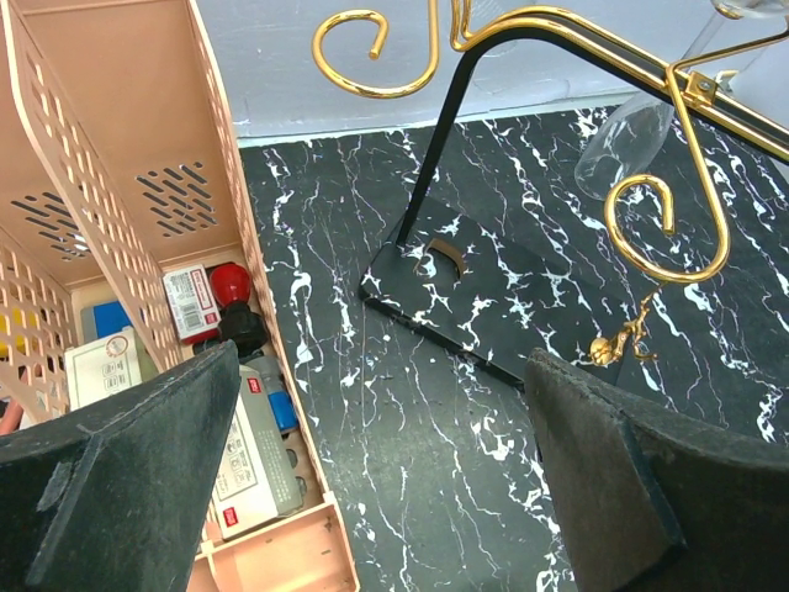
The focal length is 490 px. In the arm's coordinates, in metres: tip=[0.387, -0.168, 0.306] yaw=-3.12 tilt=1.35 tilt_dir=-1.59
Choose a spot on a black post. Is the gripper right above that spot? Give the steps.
Black post: at (432, 148)
Spot straight below the gripper: (327, 477)
Error right in the image ≈ 0.058 m
Error up in the image ≈ 0.219 m
Image right, in the arm's axes = (cos(yaw), sin(yaw)) = (cos(-3.12), sin(-3.12)) = (-1.000, -0.022)
Image up, in the arm's axes = (-sin(yaw), cos(yaw)) = (0.022, -1.000)
Move = error right * image right + error up * image up = 0.058 * (-1.000, -0.022) + 0.219 * (0.022, -1.000) = (-0.053, -0.220) m
Target = tip + move = (0.387, -0.168) + (-0.053, -0.220) = (0.334, -0.388) m
Length of the move = sqrt((-0.053)^2 + (-0.220)^2) = 0.226 m
Lined up (within 0.02 m)? 0.226 >= 0.02, so no
